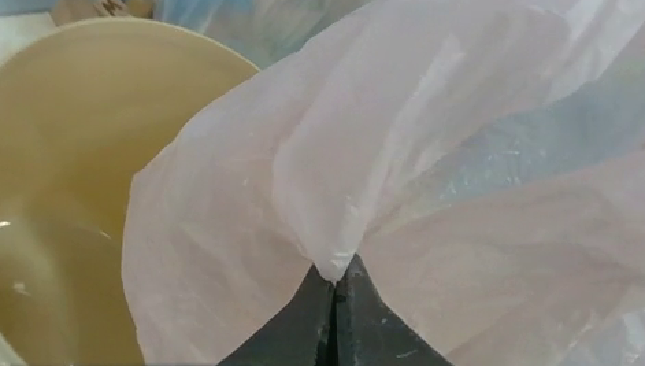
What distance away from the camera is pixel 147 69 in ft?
1.208

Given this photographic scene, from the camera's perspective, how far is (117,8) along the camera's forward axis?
61.9cm

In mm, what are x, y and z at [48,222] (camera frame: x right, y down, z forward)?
(-195, 28, 425)

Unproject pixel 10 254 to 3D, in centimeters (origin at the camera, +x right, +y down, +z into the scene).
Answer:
(-21.1, 4.8, 40.3)

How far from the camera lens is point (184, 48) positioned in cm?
36.5

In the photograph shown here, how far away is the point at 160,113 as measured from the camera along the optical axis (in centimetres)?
40.4

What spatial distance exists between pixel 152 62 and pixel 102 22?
0.160 ft

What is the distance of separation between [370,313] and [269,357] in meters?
0.024

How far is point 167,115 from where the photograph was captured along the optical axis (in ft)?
1.330

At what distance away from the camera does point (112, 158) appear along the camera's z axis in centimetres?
42.2

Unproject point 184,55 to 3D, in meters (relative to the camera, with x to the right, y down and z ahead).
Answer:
(-0.085, -0.079, 0.369)

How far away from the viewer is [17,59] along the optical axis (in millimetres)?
284

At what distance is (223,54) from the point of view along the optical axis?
1.223 ft

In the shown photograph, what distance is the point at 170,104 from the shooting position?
15.70 inches
